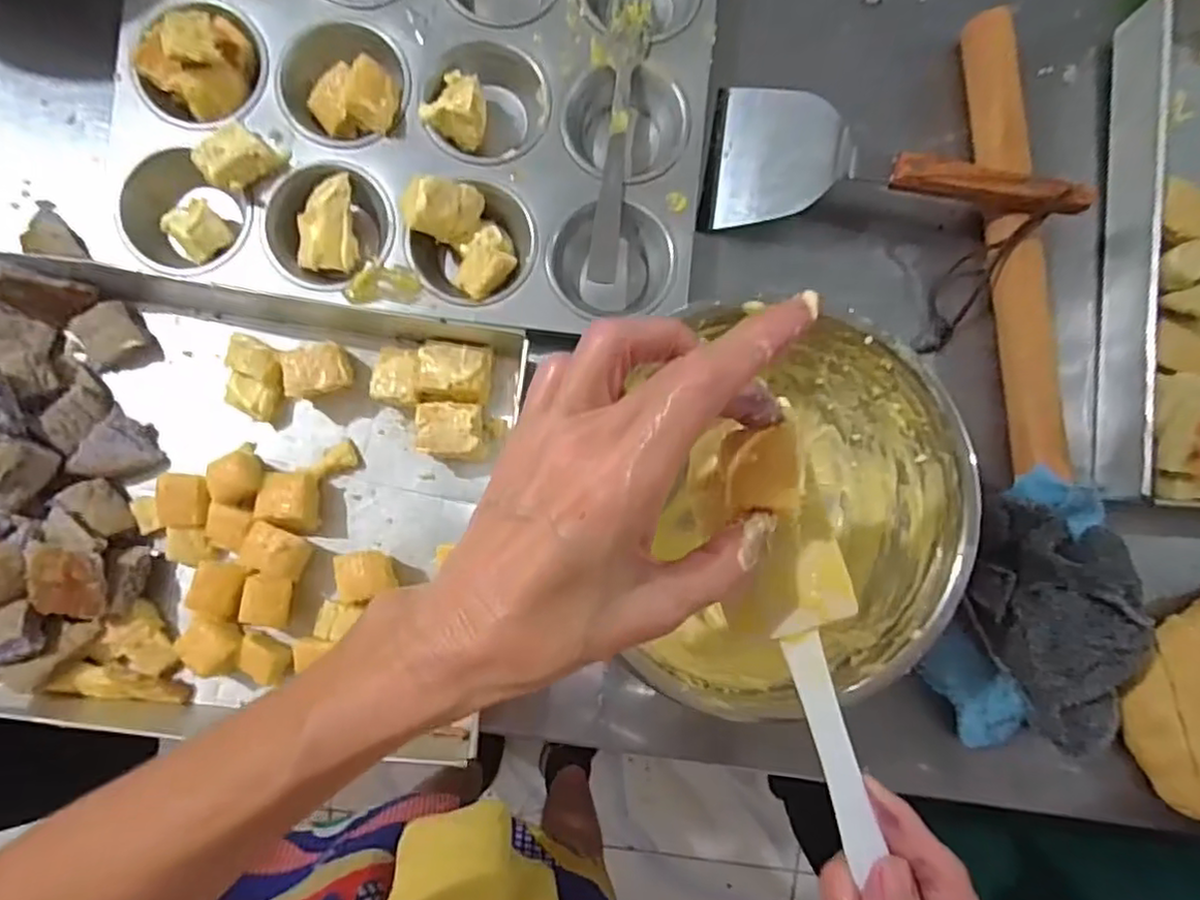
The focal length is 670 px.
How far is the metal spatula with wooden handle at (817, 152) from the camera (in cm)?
40.7
